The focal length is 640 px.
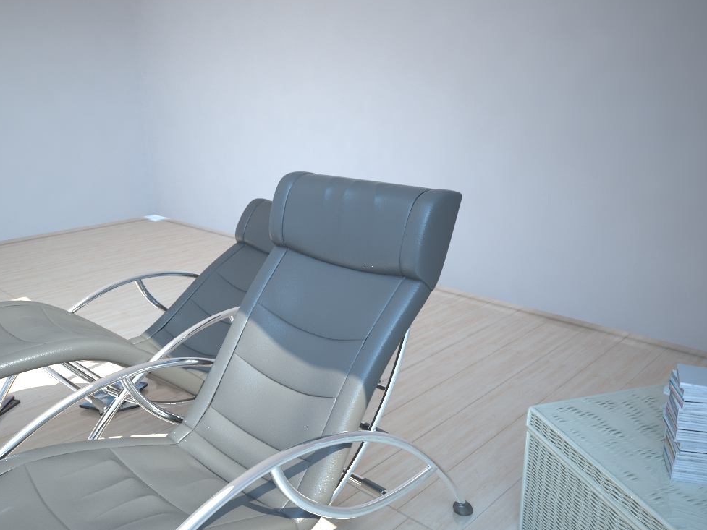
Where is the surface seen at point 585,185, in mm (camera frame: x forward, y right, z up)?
(4060, 1460, 502)

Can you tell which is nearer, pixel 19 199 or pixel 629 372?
pixel 629 372

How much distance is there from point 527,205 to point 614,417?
95.7 inches

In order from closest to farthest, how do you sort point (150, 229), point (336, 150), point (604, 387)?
point (604, 387), point (336, 150), point (150, 229)

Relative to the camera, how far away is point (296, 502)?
67.3 inches

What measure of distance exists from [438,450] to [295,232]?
4.01 ft

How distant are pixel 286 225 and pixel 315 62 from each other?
3417mm

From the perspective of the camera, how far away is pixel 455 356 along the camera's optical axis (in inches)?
151

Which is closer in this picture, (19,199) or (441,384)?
(441,384)

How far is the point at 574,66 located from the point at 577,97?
0.63ft

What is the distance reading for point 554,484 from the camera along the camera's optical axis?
6.88 ft

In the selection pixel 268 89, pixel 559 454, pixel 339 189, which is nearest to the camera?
pixel 559 454

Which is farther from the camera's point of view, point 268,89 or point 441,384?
point 268,89

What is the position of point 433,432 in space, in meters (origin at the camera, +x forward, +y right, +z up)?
(3.00, 0.37, -0.79)

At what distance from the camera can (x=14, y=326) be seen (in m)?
2.48

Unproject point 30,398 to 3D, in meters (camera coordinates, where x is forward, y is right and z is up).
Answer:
(3.34, -1.69, -0.70)

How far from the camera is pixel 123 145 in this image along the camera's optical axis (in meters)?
7.30

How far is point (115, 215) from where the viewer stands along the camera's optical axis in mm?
7383

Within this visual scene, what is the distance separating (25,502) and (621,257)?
3.49 metres

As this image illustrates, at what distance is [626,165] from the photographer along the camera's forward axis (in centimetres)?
386

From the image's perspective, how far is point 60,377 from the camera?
8.56 ft

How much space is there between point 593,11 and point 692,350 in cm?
209

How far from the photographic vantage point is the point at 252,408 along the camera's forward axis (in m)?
2.18
